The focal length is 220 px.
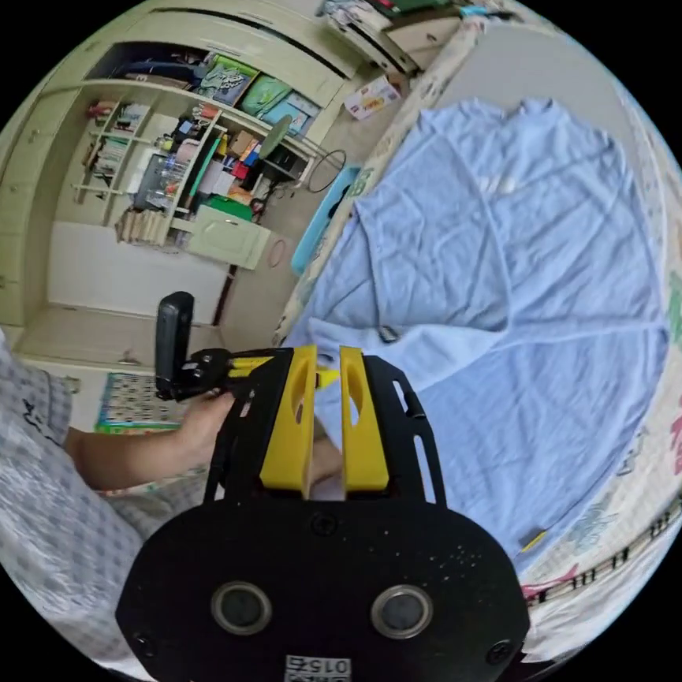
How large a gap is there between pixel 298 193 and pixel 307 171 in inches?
10.43

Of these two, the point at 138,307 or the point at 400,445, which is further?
the point at 138,307

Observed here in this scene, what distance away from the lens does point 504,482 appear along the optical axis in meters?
0.275

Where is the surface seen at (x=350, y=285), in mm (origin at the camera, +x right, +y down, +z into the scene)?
(24, -141, 560)

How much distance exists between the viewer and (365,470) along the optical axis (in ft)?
0.201

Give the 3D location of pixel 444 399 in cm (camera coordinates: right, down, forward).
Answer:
(18.9, 10.3, 37.2)

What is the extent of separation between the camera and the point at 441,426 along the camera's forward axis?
1.203 feet

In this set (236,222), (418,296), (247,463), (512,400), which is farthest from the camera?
(236,222)

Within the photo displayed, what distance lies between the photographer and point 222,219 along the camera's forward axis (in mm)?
1869

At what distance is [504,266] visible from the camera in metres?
0.323

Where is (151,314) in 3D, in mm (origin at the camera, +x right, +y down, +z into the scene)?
(-2537, -392, 2326)

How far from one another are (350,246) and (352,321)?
0.218m

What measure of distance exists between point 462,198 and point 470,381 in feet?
1.215

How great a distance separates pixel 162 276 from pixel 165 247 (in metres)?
0.379

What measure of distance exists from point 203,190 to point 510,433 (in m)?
2.843

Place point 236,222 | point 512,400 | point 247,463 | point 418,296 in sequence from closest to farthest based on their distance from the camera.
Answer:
point 247,463
point 512,400
point 418,296
point 236,222

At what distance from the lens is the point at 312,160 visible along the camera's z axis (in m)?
1.829

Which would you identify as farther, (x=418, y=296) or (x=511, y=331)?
(x=418, y=296)

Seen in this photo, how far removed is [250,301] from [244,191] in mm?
1276

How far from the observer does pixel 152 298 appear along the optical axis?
222.8 centimetres

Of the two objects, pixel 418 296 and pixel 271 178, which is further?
pixel 271 178

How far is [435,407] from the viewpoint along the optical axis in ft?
1.244

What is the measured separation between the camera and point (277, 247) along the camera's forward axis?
200.3 cm
